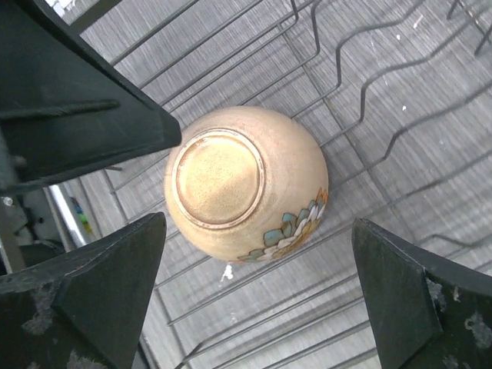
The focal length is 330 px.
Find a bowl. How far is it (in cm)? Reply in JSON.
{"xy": [245, 181], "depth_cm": 17.8}
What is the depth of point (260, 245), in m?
0.182
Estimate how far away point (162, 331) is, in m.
0.289
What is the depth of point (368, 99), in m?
0.255
